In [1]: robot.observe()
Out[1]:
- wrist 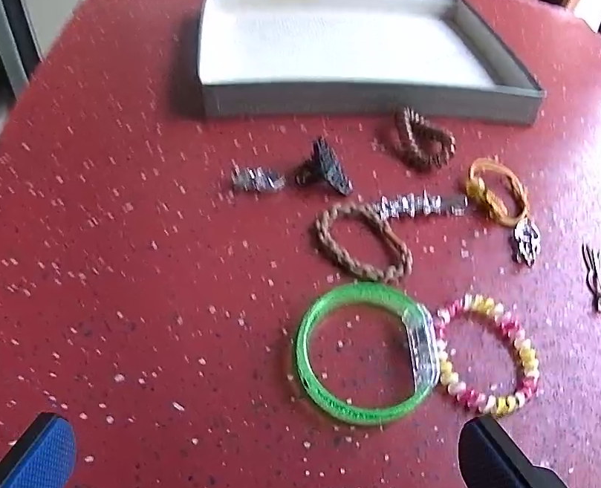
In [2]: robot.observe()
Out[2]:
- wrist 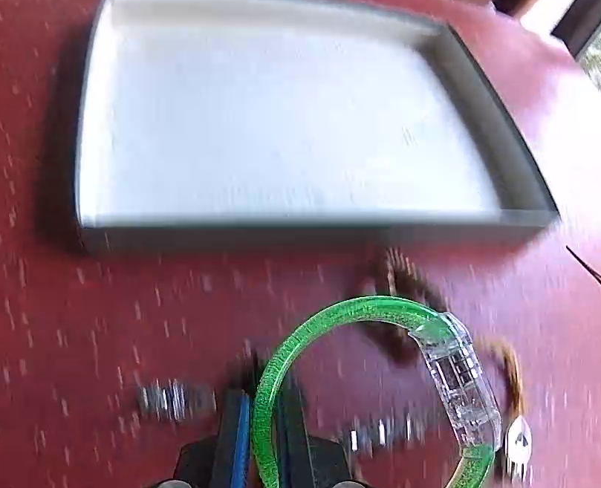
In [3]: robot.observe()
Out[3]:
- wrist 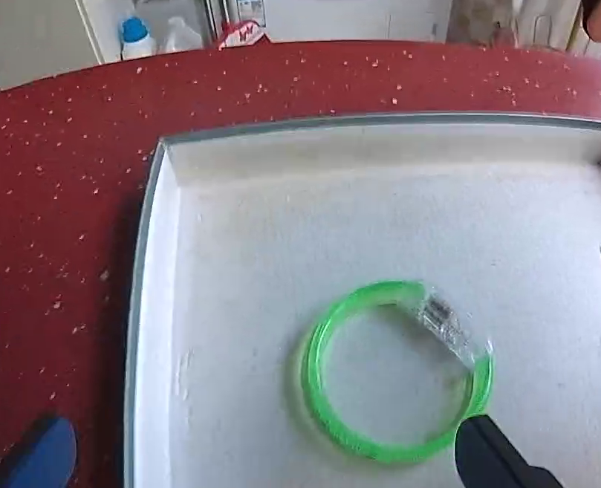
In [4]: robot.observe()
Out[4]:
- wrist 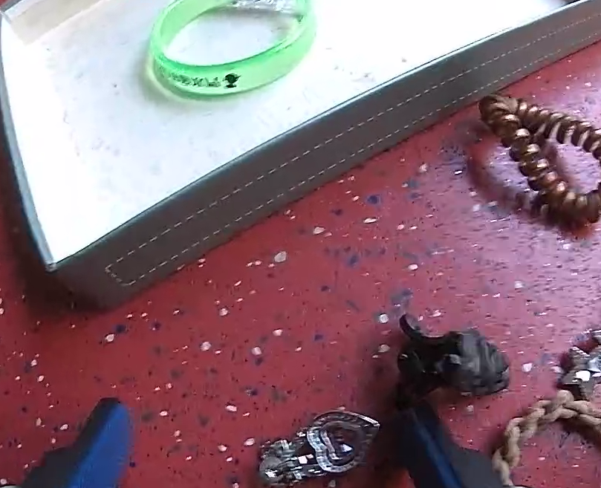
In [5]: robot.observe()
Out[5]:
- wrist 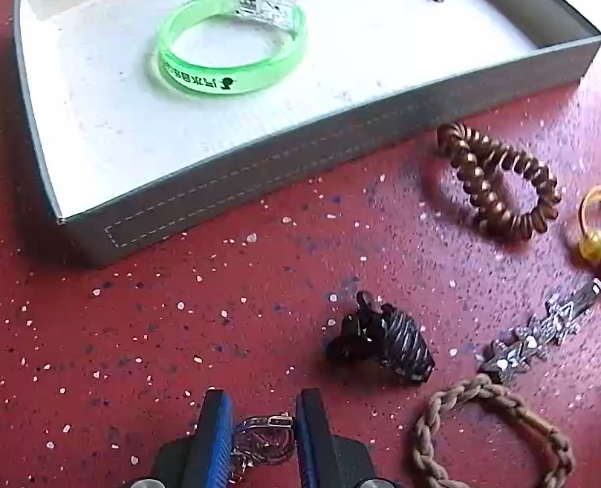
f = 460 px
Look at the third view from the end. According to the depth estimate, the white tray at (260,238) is 21.9 centimetres from the camera.
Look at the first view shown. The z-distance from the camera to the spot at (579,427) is 20.8 centimetres.
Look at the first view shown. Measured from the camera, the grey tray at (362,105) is 34.0 centimetres away.
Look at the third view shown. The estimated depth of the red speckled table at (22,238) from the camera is 23.0 centimetres.
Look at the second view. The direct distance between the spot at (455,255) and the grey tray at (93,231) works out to 20.7 centimetres.
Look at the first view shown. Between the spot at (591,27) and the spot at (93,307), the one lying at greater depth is the spot at (591,27).
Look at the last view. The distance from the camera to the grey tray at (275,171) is 16.7 centimetres.
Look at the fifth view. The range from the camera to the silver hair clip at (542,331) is 15.0 centimetres.
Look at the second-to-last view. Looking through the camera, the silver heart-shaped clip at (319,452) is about 11.4 centimetres away.
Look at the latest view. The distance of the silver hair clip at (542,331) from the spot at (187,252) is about 13.6 centimetres.
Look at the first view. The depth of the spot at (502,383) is 22.4 centimetres.
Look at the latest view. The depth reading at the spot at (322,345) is 15.3 centimetres.
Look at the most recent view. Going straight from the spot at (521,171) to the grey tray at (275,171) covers 10.3 centimetres.
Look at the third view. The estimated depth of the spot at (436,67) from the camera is 30.6 centimetres.
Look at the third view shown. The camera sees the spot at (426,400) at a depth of 17.1 centimetres.
